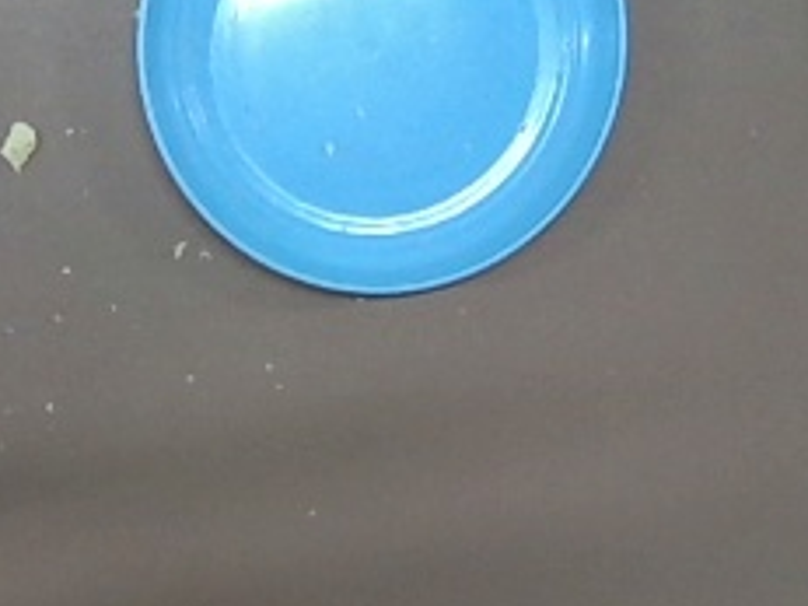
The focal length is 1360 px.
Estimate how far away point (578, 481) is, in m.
0.607
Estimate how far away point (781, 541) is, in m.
0.614
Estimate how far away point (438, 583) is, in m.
0.615
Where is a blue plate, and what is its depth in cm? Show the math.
Location: (386, 40)
Edge pixels: (141, 43), (624, 43)
Apparent size = 624 - 141 = 483 px
True size ≈ 19.8 cm
Distance = focal length × true size / apparent size = 1360 × 19.8 / 483 = 55.8 cm
